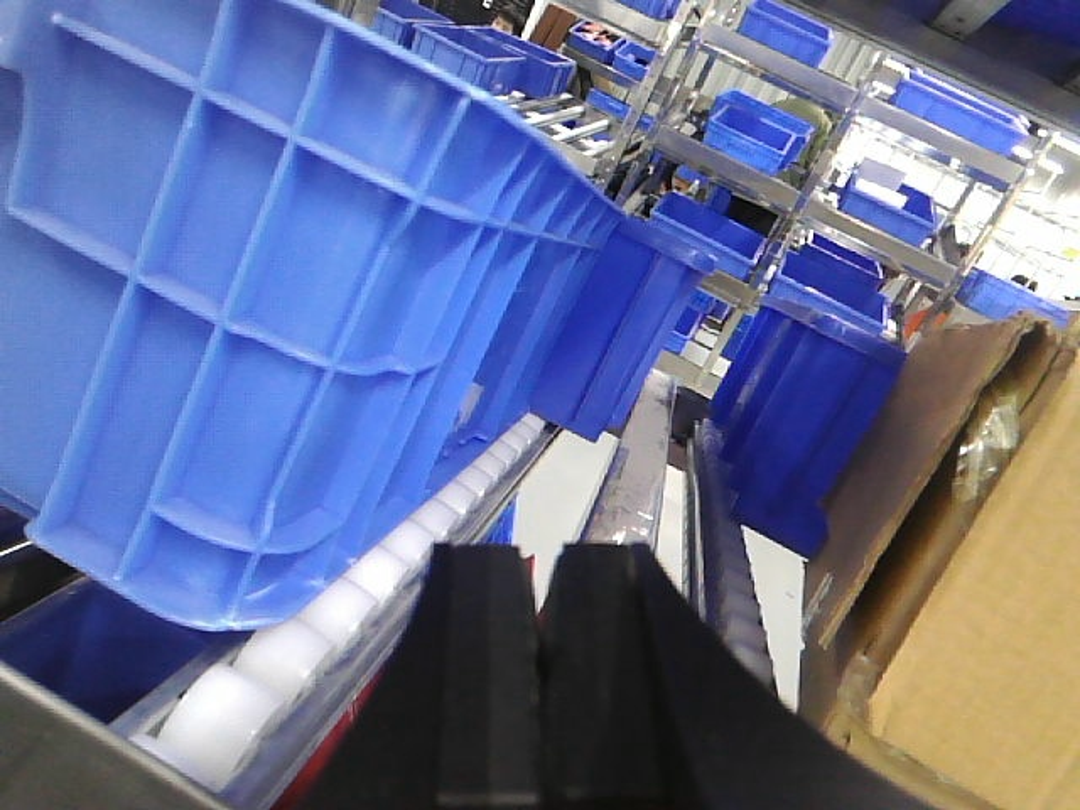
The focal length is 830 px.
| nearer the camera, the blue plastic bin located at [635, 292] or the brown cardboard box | The brown cardboard box. |
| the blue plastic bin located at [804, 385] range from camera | 58.7 centimeters. |
